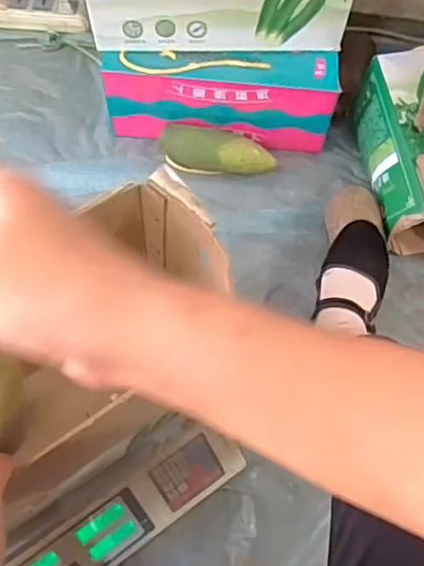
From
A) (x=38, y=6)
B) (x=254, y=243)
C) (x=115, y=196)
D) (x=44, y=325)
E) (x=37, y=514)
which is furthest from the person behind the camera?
(x=38, y=6)

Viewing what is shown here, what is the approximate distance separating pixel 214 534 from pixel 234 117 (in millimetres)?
596

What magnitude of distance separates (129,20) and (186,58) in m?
0.09

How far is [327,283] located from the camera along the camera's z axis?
0.74 metres

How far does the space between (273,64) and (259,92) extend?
0.153ft

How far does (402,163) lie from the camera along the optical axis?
0.78 metres

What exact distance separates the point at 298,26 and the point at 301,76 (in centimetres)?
6.4

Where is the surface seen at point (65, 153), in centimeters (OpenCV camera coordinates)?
(-23.5, -20.7, 91.3)

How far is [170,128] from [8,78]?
12.64 inches

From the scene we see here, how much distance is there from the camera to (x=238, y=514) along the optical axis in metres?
0.68

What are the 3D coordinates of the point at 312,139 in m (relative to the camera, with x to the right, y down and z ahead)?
(0.158, -0.225, 0.882)

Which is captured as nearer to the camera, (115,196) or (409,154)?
(115,196)

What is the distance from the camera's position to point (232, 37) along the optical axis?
790mm

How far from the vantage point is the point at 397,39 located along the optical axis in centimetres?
104.5

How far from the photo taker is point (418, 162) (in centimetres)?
76.0

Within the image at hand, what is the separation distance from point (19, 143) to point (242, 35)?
0.39m

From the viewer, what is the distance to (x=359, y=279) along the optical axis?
72.5 cm

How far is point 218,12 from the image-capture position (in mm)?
762

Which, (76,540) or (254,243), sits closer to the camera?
(76,540)

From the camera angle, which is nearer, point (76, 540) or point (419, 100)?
point (76, 540)

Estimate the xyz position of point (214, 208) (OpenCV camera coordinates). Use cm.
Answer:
(0.4, -11.6, 87.2)

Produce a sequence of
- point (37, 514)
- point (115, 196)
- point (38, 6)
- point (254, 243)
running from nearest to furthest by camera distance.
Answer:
1. point (115, 196)
2. point (37, 514)
3. point (254, 243)
4. point (38, 6)

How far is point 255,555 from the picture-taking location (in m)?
0.67
